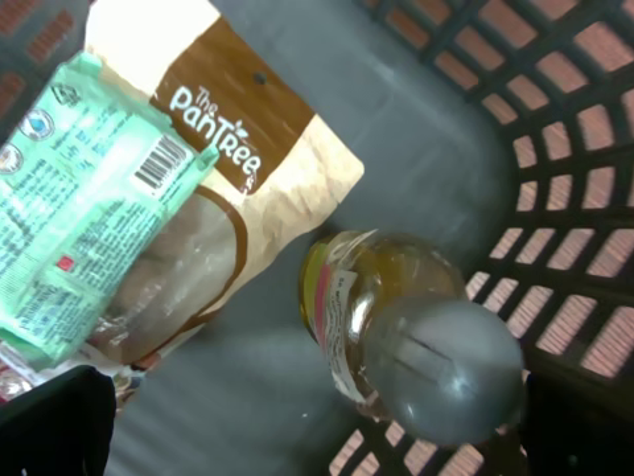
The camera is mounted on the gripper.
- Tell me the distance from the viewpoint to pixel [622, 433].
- approx. 6.7 cm
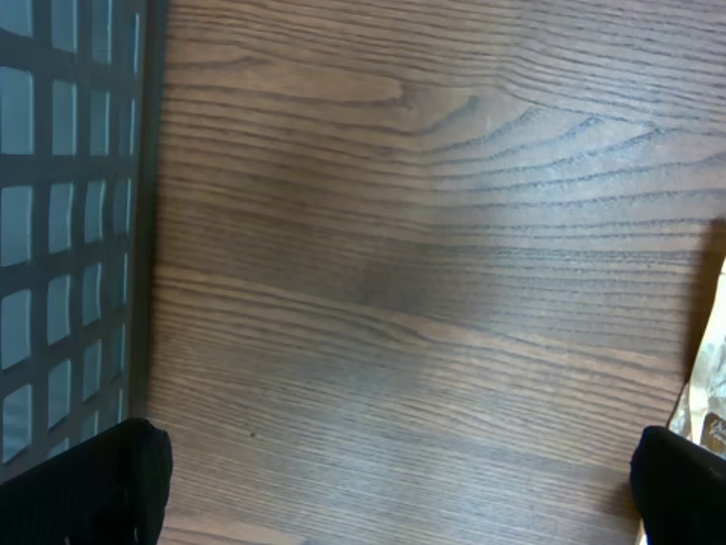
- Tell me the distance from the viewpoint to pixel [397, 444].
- approx. 29.8 cm
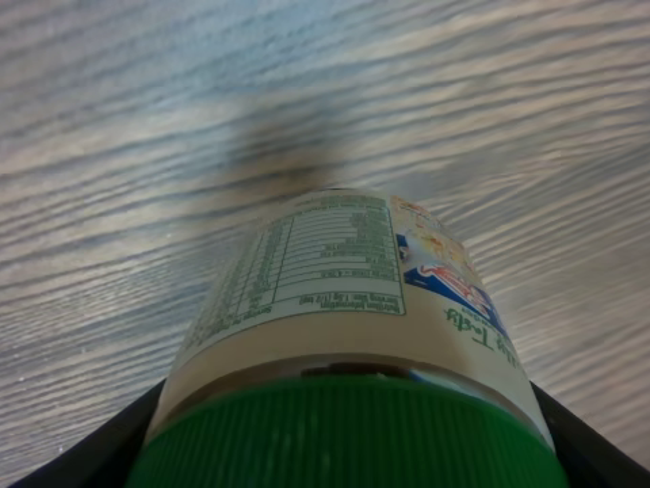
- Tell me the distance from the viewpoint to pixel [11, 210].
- approx. 17.1 cm
